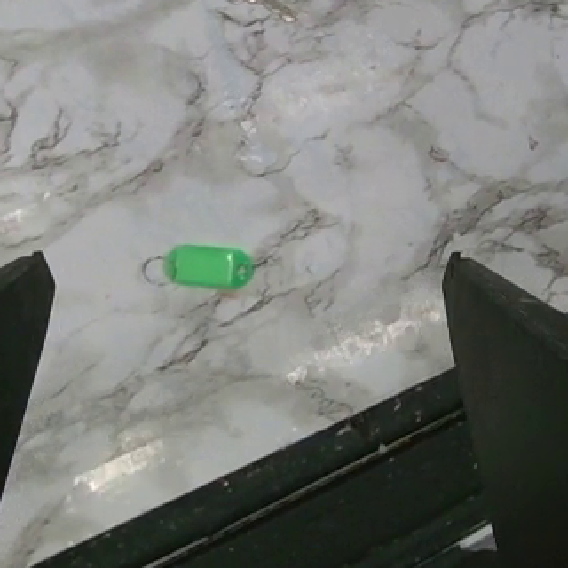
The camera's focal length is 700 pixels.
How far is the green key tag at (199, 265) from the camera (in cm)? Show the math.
True size: about 5.0 cm
Endpoints: (165, 262), (253, 272)
Size in pixels = sqrt((253 - 165)^2 + (272 - 262)^2) = 89 px
Depth = focal length * true size / size in pixels = 700 * 5.0 / 89 = 39.3 cm
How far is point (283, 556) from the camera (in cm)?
37.9
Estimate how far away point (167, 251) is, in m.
0.38
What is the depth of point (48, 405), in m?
0.36
